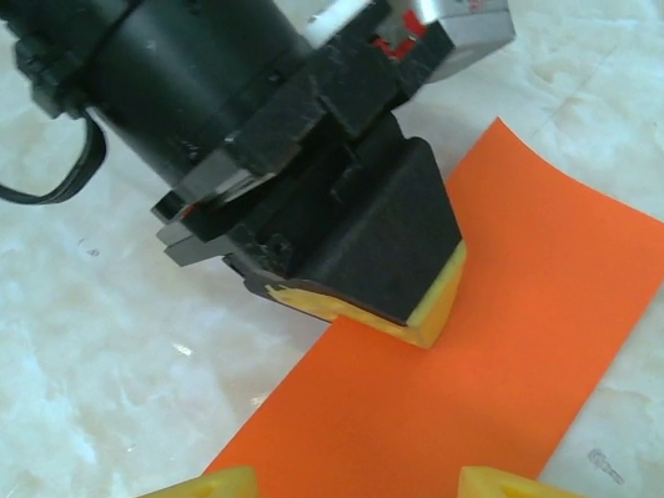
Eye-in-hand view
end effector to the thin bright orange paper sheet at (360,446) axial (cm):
7.3
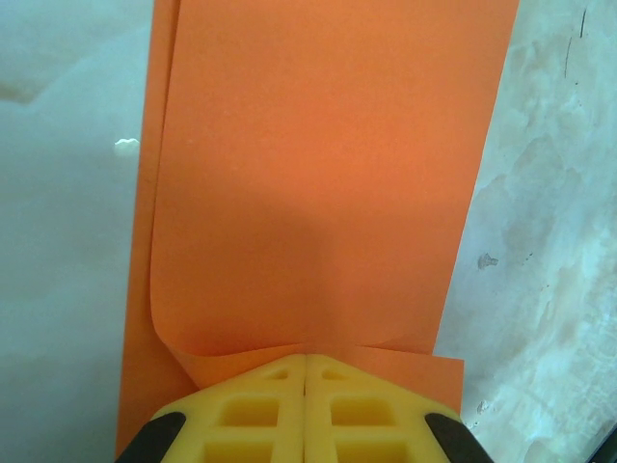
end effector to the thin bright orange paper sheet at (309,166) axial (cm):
1.2
